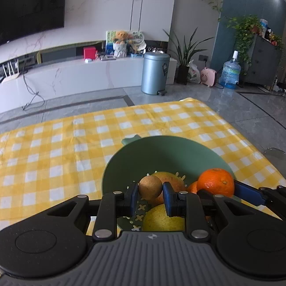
1. I need to know: is the small brown fruit located at (150, 187) nearer the camera than the green bowl located at (166, 151) is? Yes or no?
Yes.
2. I need the actual distance from the small brown fruit located at (150, 187) to the spot at pixel (209, 135), not the on-screen one.
The direct distance between the small brown fruit located at (150, 187) and the spot at pixel (209, 135) works out to 14 in.
3. Check: the checked table located at (41, 154) nearer than 19 in to camera? Yes or no?
Yes.
4. How far would I have to move to get from the spot at pixel (32, 208) to the spot at pixel (121, 205) in a straight line?
A straight line from the spot at pixel (32, 208) to the spot at pixel (121, 205) would be 10 in long.
